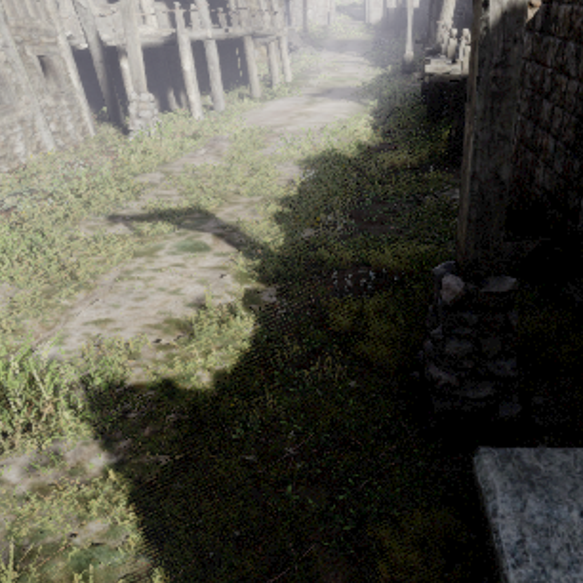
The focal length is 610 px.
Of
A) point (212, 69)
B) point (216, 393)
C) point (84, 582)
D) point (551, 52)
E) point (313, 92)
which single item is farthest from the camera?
point (313, 92)

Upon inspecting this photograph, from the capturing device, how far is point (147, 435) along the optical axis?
4.80 m

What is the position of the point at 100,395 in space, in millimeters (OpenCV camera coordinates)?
(-1526, 851, 5122)

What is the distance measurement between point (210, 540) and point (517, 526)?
1999 millimetres

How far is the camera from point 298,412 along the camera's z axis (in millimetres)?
4809

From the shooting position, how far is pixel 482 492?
3.29 metres

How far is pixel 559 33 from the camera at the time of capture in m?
8.11

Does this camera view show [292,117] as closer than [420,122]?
No

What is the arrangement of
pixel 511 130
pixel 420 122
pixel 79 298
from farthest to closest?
pixel 420 122 → pixel 79 298 → pixel 511 130

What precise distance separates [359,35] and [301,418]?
5583 centimetres

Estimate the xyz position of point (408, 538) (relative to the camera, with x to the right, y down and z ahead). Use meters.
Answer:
(0.73, 1.50, 3.61)

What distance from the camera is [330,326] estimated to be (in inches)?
259

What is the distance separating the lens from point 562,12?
26.1 feet

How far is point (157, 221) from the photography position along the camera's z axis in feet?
32.2

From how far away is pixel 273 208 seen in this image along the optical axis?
9811mm

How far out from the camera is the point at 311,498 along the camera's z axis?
13.9ft

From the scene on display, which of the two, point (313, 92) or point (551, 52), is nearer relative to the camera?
point (551, 52)

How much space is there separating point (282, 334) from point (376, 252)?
2.24 meters

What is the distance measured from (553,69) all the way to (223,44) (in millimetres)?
23969

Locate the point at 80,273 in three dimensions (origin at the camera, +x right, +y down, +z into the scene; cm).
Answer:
(-247, -21, 761)

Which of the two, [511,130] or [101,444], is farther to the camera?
[101,444]

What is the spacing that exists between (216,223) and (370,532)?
21.3ft

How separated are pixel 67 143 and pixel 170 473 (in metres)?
14.2
